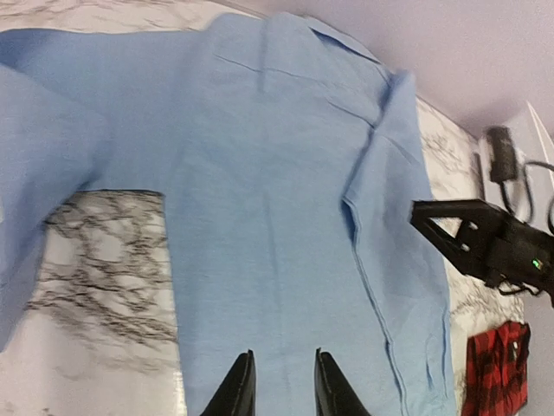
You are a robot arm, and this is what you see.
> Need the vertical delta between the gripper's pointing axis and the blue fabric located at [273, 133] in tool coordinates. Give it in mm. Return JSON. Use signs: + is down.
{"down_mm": -41}
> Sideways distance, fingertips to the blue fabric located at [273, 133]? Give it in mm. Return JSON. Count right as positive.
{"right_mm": -10}
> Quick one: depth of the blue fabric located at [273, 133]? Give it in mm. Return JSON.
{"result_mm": 287}
